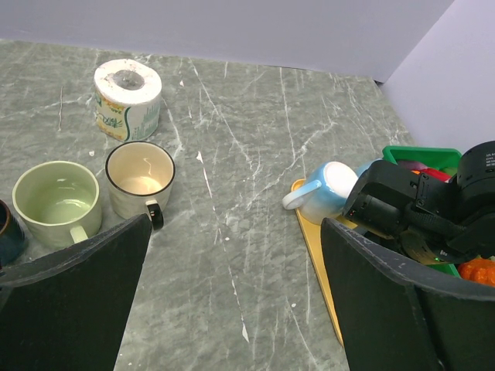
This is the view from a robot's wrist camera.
Query: In a Ken Burns effect going from the cream mug at (x=140, y=168) to the pale mug at (x=320, y=199), does the view drift right or left?
Result: right
Query: From the camera's view, the cream mug at (x=140, y=168) is not on which side of the pale mug at (x=320, y=199): right or left?
Result: right
